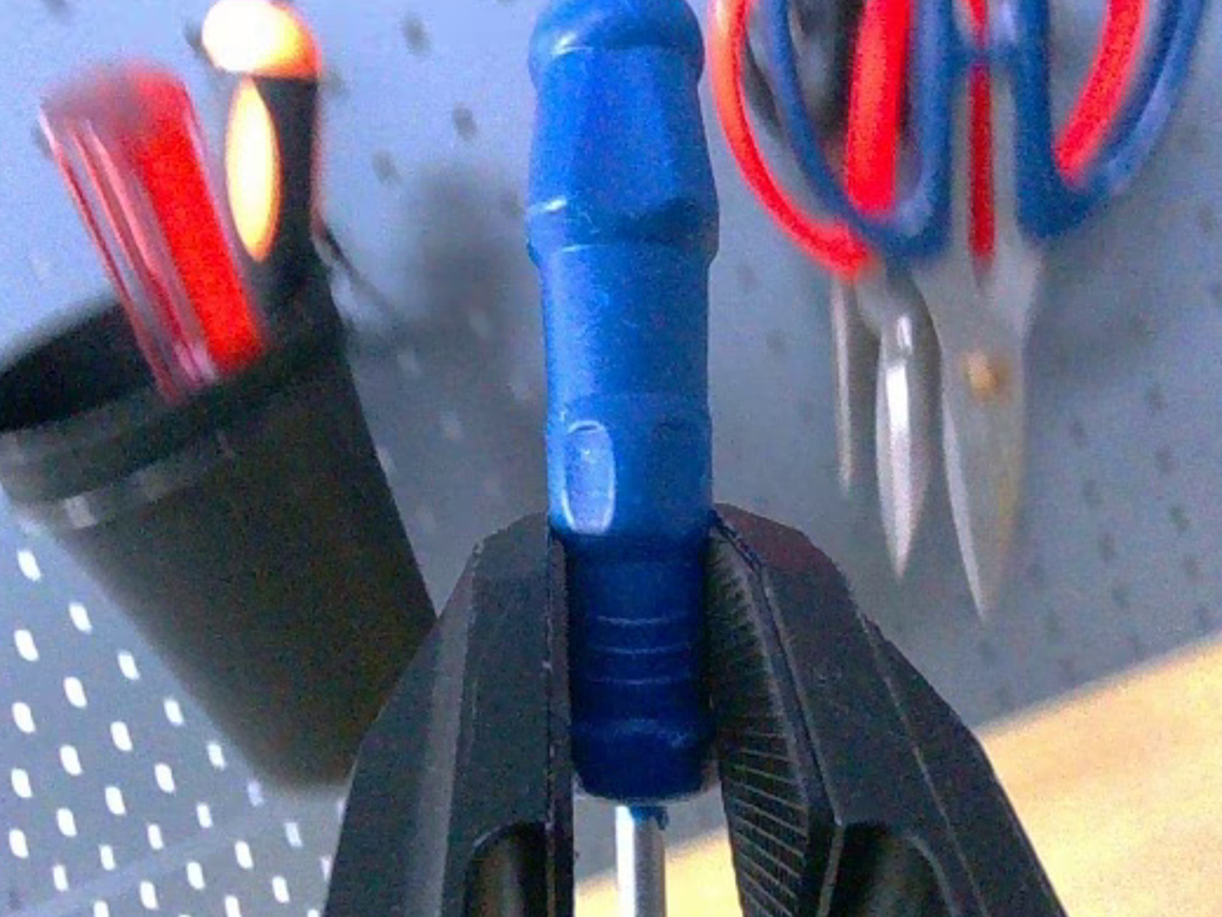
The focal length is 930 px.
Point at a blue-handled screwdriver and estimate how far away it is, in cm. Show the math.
Pixel: (619, 365)
Edge pixels: (551, 486), (710, 486)
Size in the image = 710 - 551 = 159 px
Physical size ≈ 1.6 cm
Distance from the camera = focal length × physical size / size in the image = 930 × 1.6 / 159 = 9.4 cm
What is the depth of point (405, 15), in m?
0.236
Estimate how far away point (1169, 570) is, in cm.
33.3
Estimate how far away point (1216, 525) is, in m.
0.324
